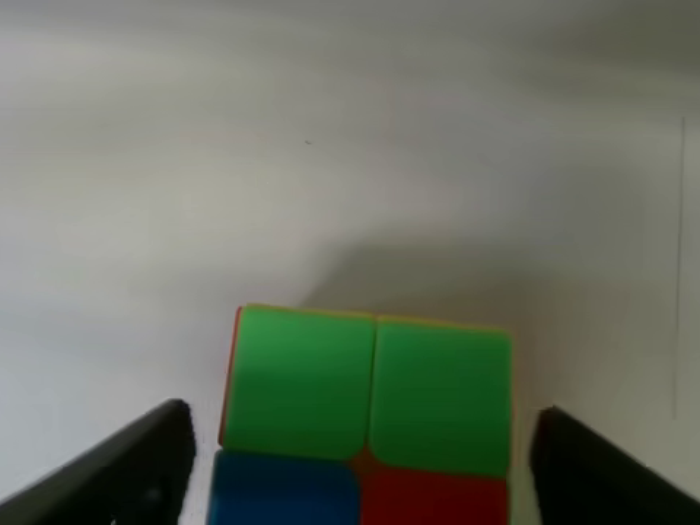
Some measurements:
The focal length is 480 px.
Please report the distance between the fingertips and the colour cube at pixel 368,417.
Around 0.8cm to the colour cube at pixel 368,417.
